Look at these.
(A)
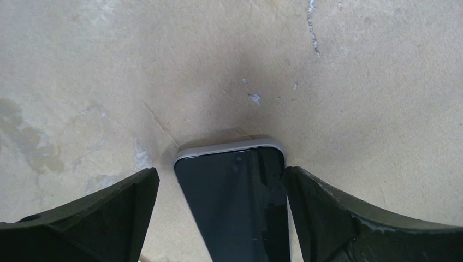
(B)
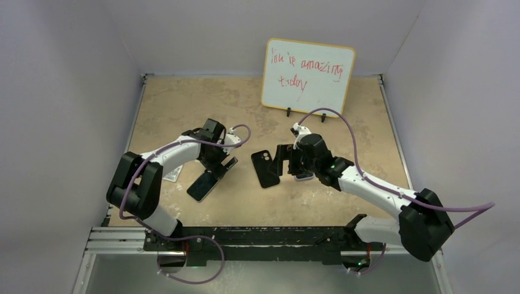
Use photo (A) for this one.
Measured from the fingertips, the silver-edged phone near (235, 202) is 3.0 cm away.
